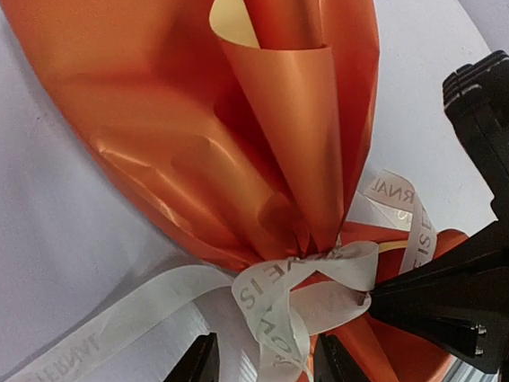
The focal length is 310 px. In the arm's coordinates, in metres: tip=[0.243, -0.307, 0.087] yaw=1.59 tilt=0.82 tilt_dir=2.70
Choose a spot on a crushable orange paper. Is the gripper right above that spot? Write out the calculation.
Crushable orange paper: pixel (219, 98)
Spot straight below the gripper: (210, 314)
Error right in the picture ≈ -0.019 m, after correcting for the viewing angle (in raw pixels, the point is right of the landing spot)
Error up in the picture ≈ 0.090 m
Picture right, in the arm's axes = (cos(yaw), sin(yaw)) = (cos(1.59), sin(1.59)) = (-0.019, 1.000)
Picture up, in the arm's axes = (-sin(yaw), cos(yaw)) = (-1.000, -0.019)
Move = error right × picture right + error up × picture up = -0.019 × (-0.019, 1.000) + 0.090 × (-1.000, -0.019) = (-0.090, -0.021) m
Target = tip + move = (0.243, -0.307) + (-0.090, -0.021) = (0.153, -0.328) m
Distance to move = √((-0.090)² + (-0.021)²) = 0.092 m
Lined up (within 0.02 m)? 0.092 ≥ 0.02, so no
